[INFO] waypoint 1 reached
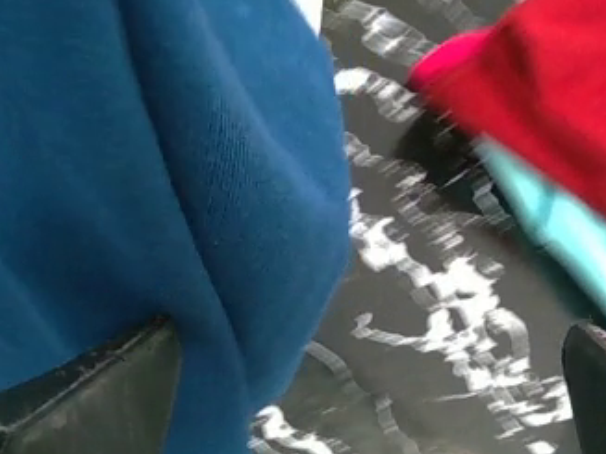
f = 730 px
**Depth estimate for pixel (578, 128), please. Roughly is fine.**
16 inches

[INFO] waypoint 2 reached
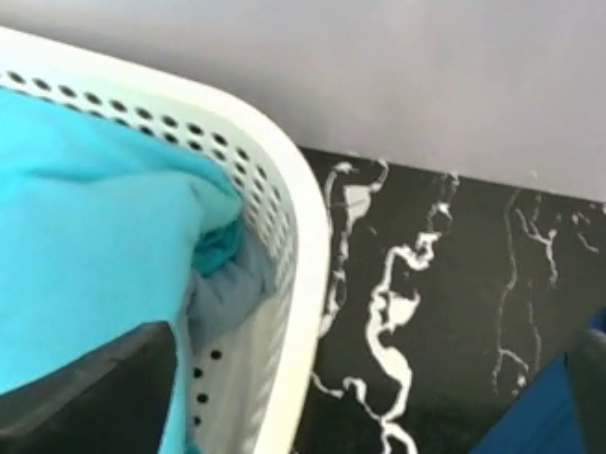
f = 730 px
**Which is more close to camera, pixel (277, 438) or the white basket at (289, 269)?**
pixel (277, 438)

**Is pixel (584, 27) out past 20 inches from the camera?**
no

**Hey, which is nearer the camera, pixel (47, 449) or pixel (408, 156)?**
pixel (47, 449)

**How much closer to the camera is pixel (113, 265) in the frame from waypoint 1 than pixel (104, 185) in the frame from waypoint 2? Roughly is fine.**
7 inches

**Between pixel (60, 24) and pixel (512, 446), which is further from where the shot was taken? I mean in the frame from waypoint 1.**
pixel (512, 446)

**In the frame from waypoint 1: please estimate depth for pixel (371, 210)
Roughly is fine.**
17 inches

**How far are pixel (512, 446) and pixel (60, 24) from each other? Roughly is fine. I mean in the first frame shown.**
13 inches

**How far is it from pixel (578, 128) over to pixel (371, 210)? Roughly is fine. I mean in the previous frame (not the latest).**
5 inches

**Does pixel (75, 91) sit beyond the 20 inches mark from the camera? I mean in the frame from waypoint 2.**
no

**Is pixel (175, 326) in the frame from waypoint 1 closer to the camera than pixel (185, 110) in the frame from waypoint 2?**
yes

